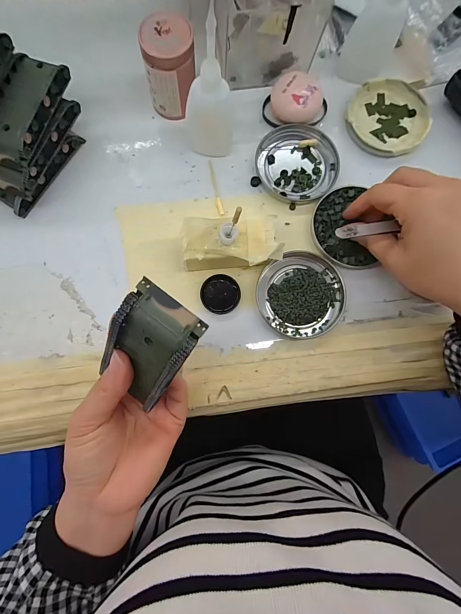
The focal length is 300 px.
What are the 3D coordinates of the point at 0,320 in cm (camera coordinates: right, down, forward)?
(-21.0, 1.2, 26.4)

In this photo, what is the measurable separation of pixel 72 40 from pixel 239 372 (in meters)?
0.37

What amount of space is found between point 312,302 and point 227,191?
0.13 metres

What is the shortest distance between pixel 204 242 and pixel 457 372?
236 mm

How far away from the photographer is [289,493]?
0.26 meters

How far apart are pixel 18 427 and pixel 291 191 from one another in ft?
1.08

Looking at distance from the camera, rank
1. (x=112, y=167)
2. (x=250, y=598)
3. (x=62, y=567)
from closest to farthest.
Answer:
(x=250, y=598), (x=62, y=567), (x=112, y=167)

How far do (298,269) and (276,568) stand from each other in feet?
0.74

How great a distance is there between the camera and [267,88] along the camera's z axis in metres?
0.32

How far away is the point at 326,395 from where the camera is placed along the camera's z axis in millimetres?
274

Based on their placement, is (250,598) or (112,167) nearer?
(250,598)

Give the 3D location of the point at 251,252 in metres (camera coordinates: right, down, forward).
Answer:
(0.017, -0.045, 0.256)

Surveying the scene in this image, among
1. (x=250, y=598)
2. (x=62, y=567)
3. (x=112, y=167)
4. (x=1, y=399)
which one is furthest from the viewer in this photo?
(x=112, y=167)

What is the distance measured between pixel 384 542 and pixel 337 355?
0.446 ft

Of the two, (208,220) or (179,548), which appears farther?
(208,220)

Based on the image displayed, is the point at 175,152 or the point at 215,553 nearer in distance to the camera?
the point at 215,553

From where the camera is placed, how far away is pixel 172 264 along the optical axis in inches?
11.11

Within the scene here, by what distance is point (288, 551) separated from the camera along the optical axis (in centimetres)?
18.7

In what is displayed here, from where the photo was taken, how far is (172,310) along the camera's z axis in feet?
0.50

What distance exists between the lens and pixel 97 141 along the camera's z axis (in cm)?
29.8

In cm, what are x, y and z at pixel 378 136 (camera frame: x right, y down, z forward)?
(14.9, -17.1, 32.0)

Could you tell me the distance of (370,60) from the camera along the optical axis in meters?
0.31

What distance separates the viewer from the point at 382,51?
1.009 ft
